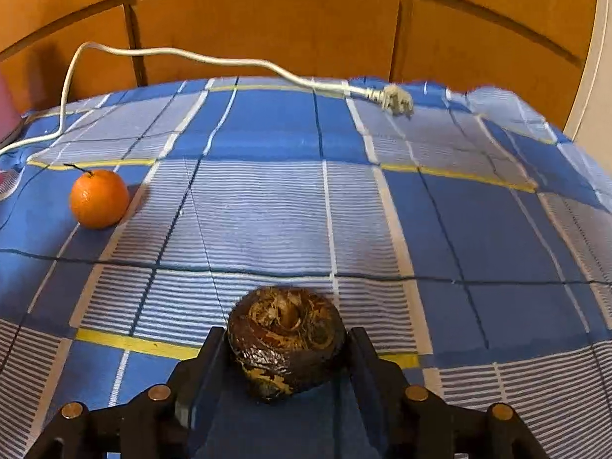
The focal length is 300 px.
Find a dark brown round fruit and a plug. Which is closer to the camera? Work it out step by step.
Dark brown round fruit: pixel (286, 334), depth ≈ 10.2 cm
Plug: pixel (395, 99), depth ≈ 28.7 cm
Comparison: 10.2 < 28.7
Closer: dark brown round fruit
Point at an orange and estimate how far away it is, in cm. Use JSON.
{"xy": [100, 198], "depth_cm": 15.8}
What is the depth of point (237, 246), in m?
0.165
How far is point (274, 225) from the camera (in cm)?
17.6
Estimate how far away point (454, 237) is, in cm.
17.2
